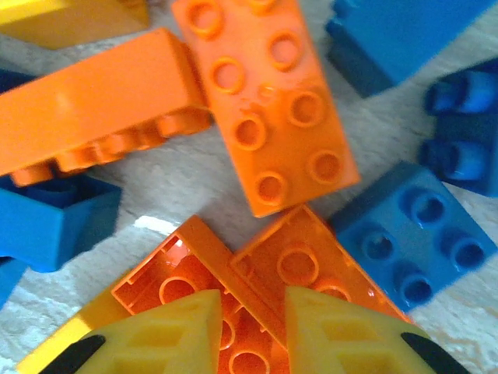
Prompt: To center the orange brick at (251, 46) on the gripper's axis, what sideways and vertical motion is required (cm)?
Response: Move 0.1 centimetres to the left and 7.1 centimetres up.

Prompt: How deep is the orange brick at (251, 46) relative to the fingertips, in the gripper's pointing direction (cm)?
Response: Roughly 1.7 centimetres ahead of the tips.

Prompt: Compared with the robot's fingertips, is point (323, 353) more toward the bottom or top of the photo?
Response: Point (323, 353) is nearer the bottom of the photo than the robot's fingertips.

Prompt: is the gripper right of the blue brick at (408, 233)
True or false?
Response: False.

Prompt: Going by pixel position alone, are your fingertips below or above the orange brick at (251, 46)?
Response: The fingertips appear below the orange brick at (251, 46) in the shot.

